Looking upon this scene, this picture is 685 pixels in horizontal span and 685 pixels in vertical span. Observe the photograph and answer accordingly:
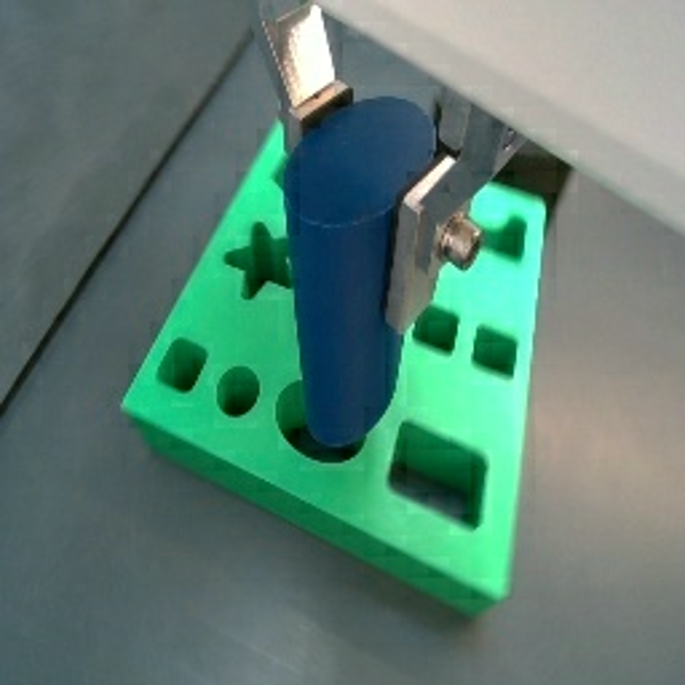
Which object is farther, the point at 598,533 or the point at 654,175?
the point at 598,533

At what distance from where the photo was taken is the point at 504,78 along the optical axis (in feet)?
0.215

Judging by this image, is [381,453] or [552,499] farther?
[552,499]

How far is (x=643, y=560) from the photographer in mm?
262

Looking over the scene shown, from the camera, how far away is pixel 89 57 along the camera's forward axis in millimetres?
368

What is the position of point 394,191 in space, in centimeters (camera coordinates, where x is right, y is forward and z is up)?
(1.7, 11.7, 3.2)

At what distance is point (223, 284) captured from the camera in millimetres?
291

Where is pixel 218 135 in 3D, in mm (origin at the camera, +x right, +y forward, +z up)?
(-123, 440, 167)

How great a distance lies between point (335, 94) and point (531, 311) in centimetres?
20.1

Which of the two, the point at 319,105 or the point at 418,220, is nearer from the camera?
the point at 418,220

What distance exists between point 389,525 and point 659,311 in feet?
0.929

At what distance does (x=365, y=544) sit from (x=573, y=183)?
34.4 centimetres

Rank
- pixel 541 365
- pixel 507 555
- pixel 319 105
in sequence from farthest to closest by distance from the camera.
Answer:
1. pixel 541 365
2. pixel 507 555
3. pixel 319 105

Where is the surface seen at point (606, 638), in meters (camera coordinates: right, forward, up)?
(0.159, 0.243, -0.129)

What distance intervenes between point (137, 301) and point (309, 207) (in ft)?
0.919

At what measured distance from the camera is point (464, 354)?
0.267 meters

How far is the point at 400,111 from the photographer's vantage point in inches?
5.39

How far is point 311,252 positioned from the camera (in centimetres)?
12.1

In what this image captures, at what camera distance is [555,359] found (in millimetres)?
323

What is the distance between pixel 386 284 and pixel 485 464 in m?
0.143

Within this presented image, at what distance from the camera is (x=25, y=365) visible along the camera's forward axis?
1.039 feet

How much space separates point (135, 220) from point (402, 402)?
0.287 meters

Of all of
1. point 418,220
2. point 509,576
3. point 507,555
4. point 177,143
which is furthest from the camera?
point 177,143
